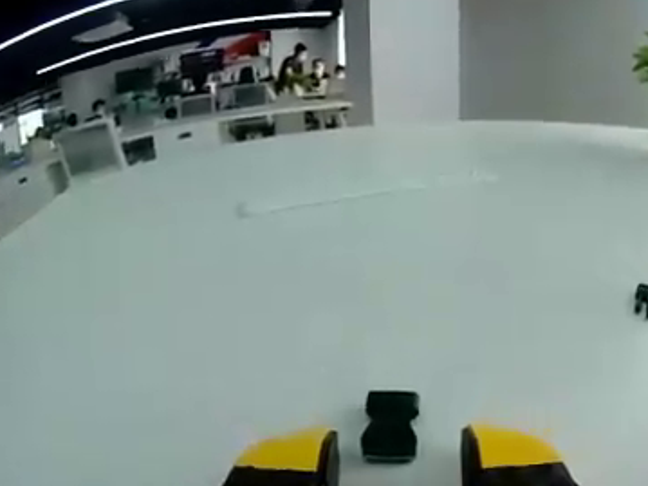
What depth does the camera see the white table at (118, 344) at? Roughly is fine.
I'd estimate 19 cm.
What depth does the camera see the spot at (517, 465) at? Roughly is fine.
I'd estimate 7 cm.
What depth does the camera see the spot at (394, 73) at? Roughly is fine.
I'd estimate 227 cm.
